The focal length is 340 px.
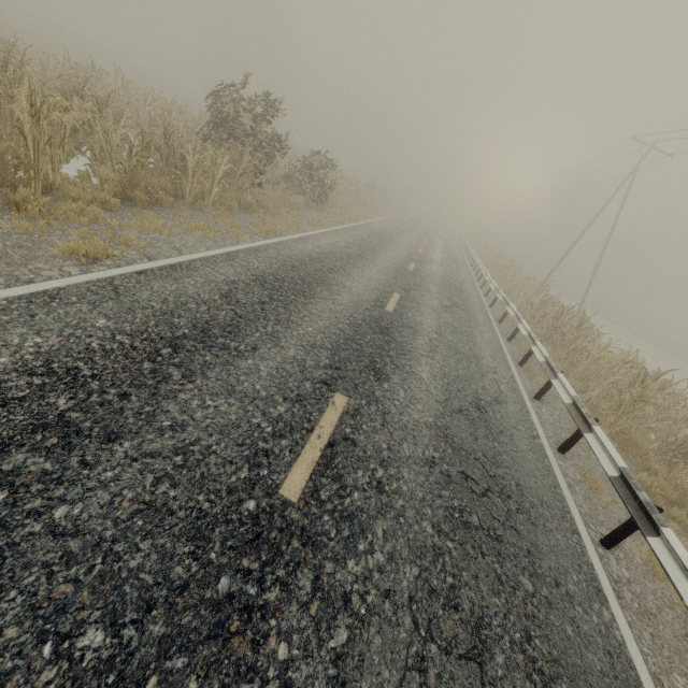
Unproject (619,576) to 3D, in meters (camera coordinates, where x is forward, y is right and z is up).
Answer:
(4.30, 3.44, -2.91)

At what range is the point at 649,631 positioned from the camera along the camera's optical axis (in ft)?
12.4

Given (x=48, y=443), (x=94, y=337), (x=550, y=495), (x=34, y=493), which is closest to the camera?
(x=34, y=493)

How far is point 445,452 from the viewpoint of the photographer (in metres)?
4.48

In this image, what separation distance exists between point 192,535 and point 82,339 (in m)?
2.38

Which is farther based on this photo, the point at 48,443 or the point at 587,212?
the point at 587,212

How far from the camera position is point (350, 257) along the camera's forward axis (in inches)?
436

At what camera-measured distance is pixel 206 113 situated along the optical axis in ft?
59.9

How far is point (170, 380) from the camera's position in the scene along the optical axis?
3.47m

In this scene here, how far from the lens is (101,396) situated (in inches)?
118

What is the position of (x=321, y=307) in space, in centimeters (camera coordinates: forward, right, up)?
(661, -42, 69)

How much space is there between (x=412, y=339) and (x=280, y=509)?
16.8 ft

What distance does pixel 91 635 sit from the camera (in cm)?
178

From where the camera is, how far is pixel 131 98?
13.4 m

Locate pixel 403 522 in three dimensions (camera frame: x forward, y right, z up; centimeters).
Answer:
(323, 56, -168)

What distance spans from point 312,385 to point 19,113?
624cm

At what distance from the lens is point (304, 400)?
4.08 meters

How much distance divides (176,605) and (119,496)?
32.7 inches

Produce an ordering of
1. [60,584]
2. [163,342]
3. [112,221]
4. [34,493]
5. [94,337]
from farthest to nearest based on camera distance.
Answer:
[112,221]
[163,342]
[94,337]
[34,493]
[60,584]

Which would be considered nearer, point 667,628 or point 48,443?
point 48,443

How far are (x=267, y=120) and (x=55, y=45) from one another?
25.7 metres

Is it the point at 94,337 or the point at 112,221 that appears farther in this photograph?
the point at 112,221
